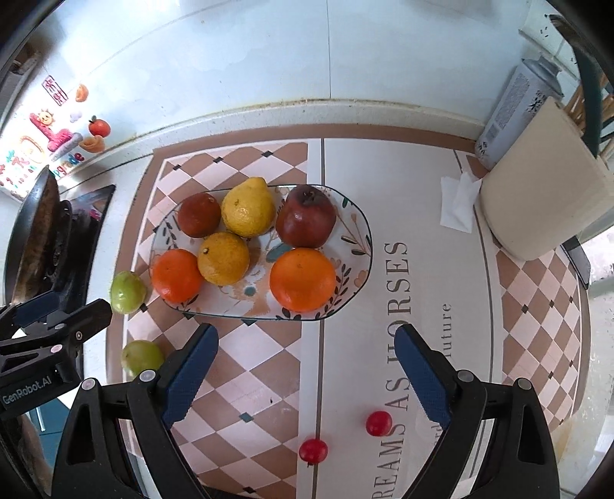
closer to camera: the pomegranate at (306, 215) or the white tissue at (458, 205)?
Answer:
the pomegranate
need distance the white tissue at (458, 205) to the pomegranate at (306, 215)
In cm, please. Round it.
Answer:
21 cm
How wide does the hand have to open to take the pomegranate at (306, 215) (cm)? Round it.
Answer:
5 cm
